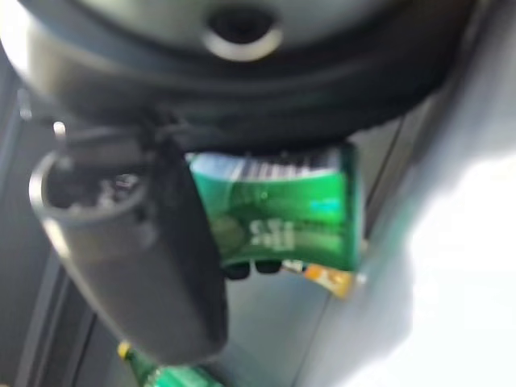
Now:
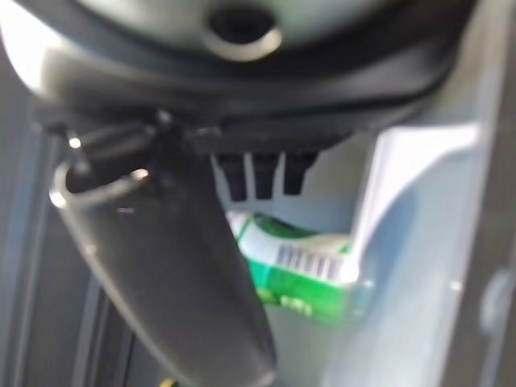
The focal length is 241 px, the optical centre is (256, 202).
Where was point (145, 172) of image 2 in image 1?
moved
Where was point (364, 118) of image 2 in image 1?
on the gripper
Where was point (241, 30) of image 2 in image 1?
on the gripper
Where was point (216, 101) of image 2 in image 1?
on the gripper
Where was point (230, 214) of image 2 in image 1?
hidden
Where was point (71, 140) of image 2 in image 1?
on the gripper
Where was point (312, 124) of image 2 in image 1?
on the gripper
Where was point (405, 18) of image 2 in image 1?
on the gripper
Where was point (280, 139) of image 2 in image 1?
on the gripper
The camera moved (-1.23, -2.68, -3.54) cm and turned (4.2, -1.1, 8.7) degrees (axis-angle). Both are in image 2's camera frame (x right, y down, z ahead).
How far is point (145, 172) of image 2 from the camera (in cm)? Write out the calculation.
In image 1: it moved, so can't triangulate
Depth ≈ 4.7 cm
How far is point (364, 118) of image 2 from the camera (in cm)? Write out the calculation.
In image 1: it moves with the camera, so can't triangulate
Depth ≈ 6.0 cm
